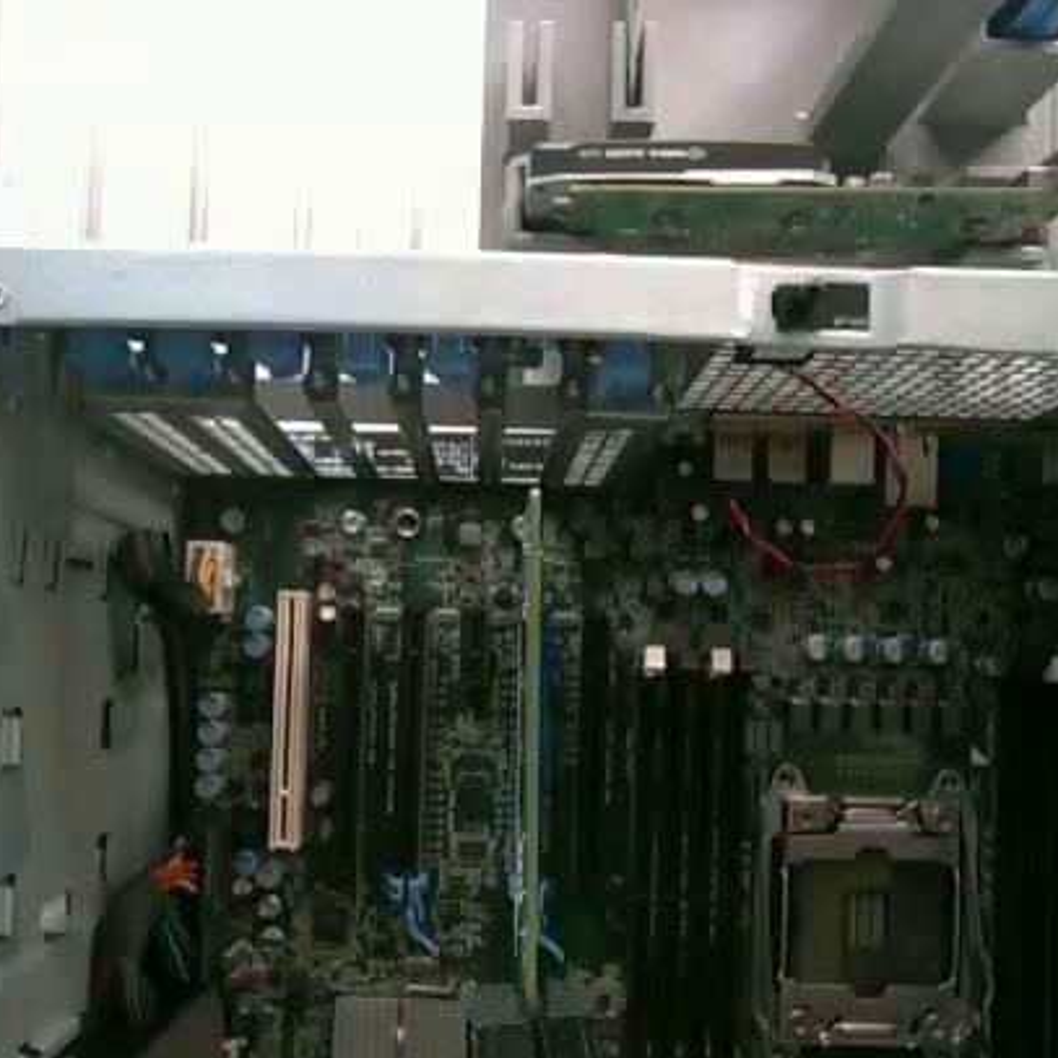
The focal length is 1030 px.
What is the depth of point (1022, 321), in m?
0.204
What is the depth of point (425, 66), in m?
0.376
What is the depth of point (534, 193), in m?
0.312
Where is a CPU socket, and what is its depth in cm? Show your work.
Location: (872, 950)
Edge pixels: (869, 1047), (873, 798)
Size in pixels = √((873 − 869)² + (1047 − 798)²) = 249 px
True size ≈ 8.4 cm
Depth = focal length × true size ÷ size in pixels = 1030 × 8.4 ÷ 249 = 34.7 cm
